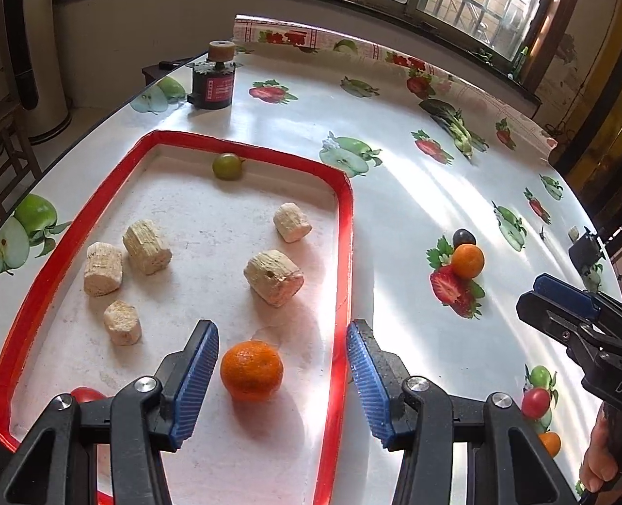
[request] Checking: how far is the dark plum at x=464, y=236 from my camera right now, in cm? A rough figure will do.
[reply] 29 cm from the camera.
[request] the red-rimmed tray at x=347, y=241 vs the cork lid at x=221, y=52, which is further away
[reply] The cork lid is further away.
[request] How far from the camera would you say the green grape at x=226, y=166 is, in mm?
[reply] Maybe 262 mm.
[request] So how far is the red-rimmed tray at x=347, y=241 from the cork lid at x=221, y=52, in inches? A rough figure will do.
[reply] Somewhere around 11 in.
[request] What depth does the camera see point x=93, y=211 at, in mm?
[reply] Roughly 187 mm.
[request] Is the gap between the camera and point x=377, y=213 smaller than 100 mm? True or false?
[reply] False
